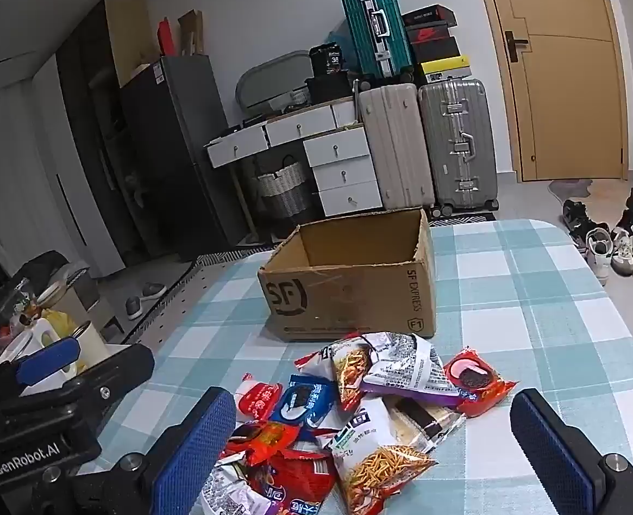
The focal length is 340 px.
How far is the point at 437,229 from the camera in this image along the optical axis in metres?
0.66

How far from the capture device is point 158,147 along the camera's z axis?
2328 mm

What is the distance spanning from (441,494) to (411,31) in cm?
221.0

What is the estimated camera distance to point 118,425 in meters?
0.42

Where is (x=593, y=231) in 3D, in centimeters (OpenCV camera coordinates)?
(114.8, -15.4, 104.7)

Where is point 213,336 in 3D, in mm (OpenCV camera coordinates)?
(-181, 129, 544)

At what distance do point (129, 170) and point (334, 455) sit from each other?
3.07 meters

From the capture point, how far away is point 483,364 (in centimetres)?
29.8

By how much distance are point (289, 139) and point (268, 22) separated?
1.14 meters

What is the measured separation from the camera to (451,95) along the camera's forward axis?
1.62 metres

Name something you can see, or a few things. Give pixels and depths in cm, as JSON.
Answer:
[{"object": "noodle-stick bag", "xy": [373, 467], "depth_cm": 21.8}]

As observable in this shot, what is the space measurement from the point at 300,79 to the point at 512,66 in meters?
1.58

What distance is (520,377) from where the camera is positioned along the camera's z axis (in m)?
0.29

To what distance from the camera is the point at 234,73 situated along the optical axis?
241.9cm

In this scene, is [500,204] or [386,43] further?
[500,204]

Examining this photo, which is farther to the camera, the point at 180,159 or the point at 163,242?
the point at 163,242

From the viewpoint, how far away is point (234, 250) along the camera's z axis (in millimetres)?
2492

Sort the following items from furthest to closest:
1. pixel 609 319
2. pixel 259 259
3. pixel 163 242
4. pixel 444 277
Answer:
1. pixel 163 242
2. pixel 259 259
3. pixel 444 277
4. pixel 609 319
